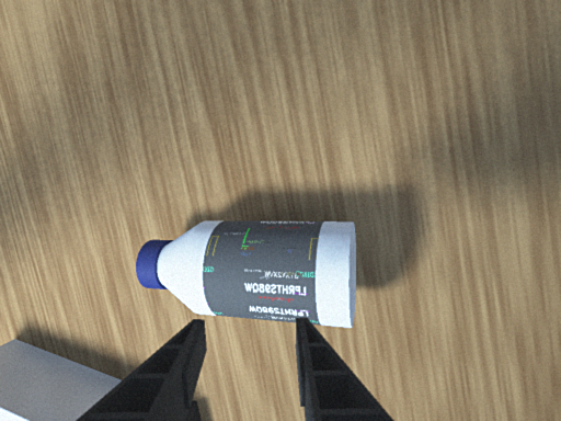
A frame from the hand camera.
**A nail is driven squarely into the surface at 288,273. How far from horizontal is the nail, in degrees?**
74°

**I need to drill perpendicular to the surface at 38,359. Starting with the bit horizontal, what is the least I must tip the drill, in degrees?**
0°

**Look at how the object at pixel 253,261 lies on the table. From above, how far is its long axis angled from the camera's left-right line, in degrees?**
2°

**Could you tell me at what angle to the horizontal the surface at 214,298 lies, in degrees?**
19°

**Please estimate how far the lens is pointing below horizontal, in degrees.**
72°

